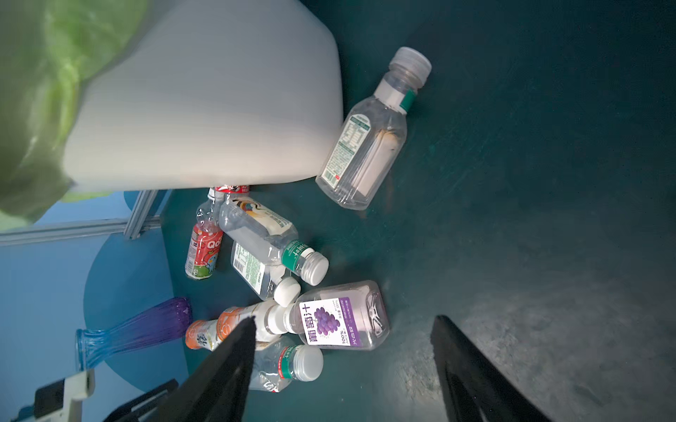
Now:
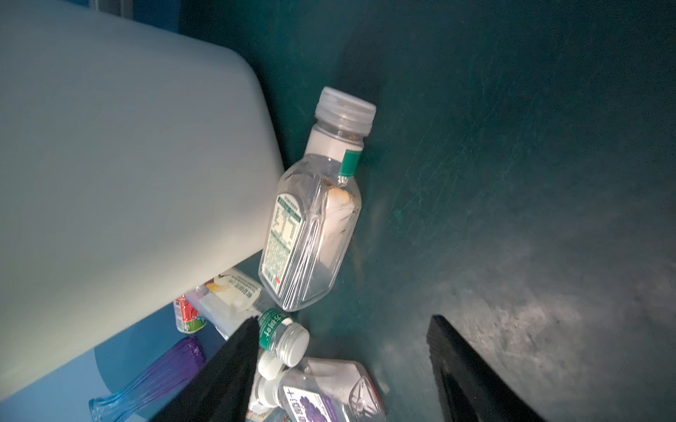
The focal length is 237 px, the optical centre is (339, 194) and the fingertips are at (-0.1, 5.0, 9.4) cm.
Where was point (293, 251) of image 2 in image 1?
[356, 153]
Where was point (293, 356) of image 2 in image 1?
[315, 275]
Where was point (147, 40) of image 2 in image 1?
out of view
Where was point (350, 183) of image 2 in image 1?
[402, 121]
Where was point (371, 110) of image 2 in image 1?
[429, 67]
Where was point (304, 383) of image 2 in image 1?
[321, 296]
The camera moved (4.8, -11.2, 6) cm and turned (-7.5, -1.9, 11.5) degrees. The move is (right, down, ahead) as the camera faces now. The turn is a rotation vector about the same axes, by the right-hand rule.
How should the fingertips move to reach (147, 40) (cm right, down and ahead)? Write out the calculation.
Same point in image 1: out of view, so can't triangulate
Depth: about 16.0 cm
Right of the camera: about -13.1 cm
Down from the camera: about -9.7 cm
From the fingertips = (right, down, depth) - fingertips = (-13.1, -9.7, 16.0) - (-0.1, 5.0, 9.4) = (-13.0, -14.7, 6.6) cm
Would closing now pinch that exact spot? no
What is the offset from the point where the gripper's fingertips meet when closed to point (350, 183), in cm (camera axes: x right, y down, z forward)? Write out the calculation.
Same point in image 1: (402, 121)
Lens distortion: small
With the camera's turn undone = (402, 121) rotated by (7.5, 1.9, -11.5) degrees = (394, 72)
Disparity in y = 72 - 183 = -111 px
Pixels from centre = 72 - 194 = -122 px
Depth = (focal length * move down - pixels from centre * move ahead) / disparity = (237 * (-11.2) - (-122) * 6) / (-111) = (-2654.4 - (-732)) / (-111) = -1922.4 / (-111) = 17.3 cm
Right of the camera = (x - centre x) * depth / focal length = (350 - 339) * 17.3 / 237 = 0.8 cm
Down from the camera = (y - centre y) * depth / focal length = (183 - 194) * 17.3 / 237 = -0.8 cm
From the fingertips = (right, down, depth) - fingertips = (0.8, -0.8, 17.3) - (-0.1, 5.0, 9.4) = (0.9, -5.8, 7.9) cm
Would closing now pinch that exact spot? no
